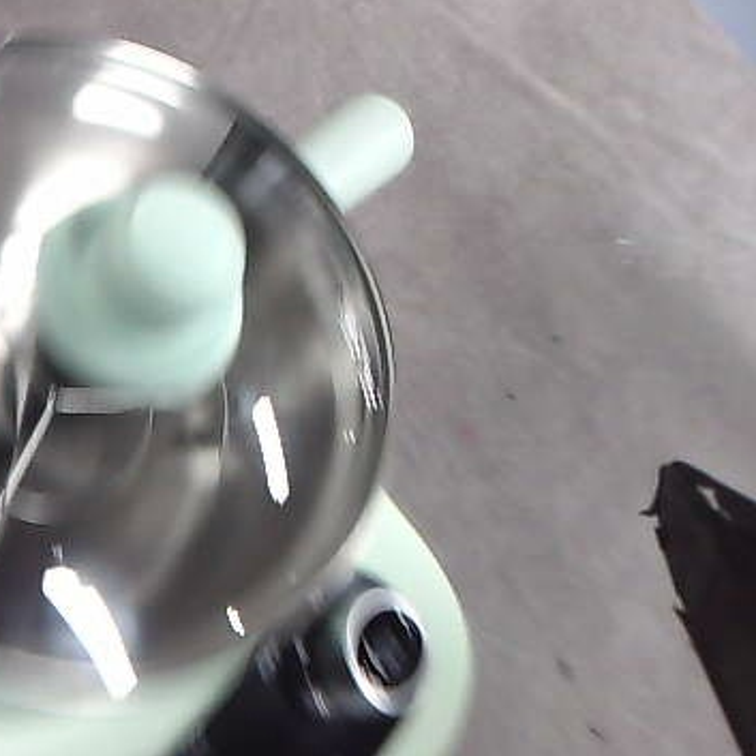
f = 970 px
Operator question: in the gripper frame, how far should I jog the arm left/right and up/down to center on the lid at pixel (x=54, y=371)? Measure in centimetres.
5.3 cm left, 2.4 cm down
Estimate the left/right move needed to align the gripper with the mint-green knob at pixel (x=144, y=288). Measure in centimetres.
3.2 cm left
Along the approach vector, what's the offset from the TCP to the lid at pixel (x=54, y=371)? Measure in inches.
3.3 in
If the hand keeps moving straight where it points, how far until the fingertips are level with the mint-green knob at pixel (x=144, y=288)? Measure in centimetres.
8.0 cm
